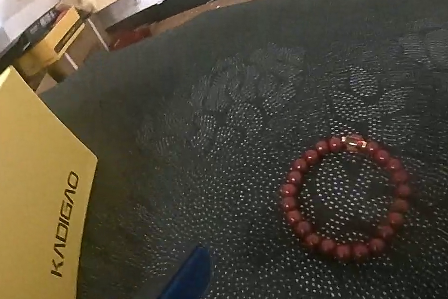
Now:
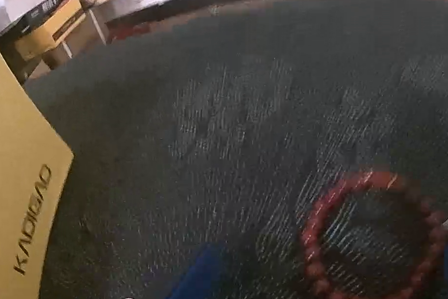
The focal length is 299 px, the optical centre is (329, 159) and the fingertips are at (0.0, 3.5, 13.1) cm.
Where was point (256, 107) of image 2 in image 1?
[271, 93]
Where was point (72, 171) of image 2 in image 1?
[97, 174]
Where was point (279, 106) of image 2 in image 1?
[293, 91]
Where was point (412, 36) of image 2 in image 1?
[412, 13]
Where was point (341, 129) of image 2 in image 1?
[353, 107]
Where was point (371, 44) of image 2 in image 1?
[373, 25]
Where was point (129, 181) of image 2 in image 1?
[154, 178]
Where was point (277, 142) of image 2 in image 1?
[294, 126]
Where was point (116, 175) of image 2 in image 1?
[142, 174]
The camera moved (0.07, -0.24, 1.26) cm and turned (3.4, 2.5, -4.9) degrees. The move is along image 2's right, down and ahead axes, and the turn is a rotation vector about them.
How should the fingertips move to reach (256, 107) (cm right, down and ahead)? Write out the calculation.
Same point in image 1: (271, 93)
Lens distortion: small
Corrected for the turn = (271, 93) rotated by (-3.4, -2.5, 4.9) degrees = (263, 106)
Disparity in x = 263 - 256 = 7 px, too small to triangulate
Depth by eye ≈ 18.3 cm
Right of the camera = (x - centre x) * depth / focal length = (256 - 329) * 18.3 / 299 = -4.5 cm
Down from the camera = (y - centre y) * depth / focal length = (107 - 159) * 18.3 / 299 = -3.2 cm
From the fingertips = (right, down, depth) - fingertips = (-4.5, -3.2, 18.3) - (0.0, 3.5, 13.1) = (-4.5, -6.7, 5.2) cm
Between the fingers? no
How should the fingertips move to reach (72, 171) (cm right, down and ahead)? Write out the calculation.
Same point in image 1: (97, 174)
Lens distortion: too large to triangulate
Depth by eye ≈ 16.0 cm
Right of the camera ≈ -19.1 cm
Down from the camera ≈ 0.9 cm
From the fingertips = (right, down, depth) - fingertips = (-19.1, 0.9, 16.0) - (0.0, 3.5, 13.1) = (-19.1, -2.6, 2.9) cm
Between the fingers? no
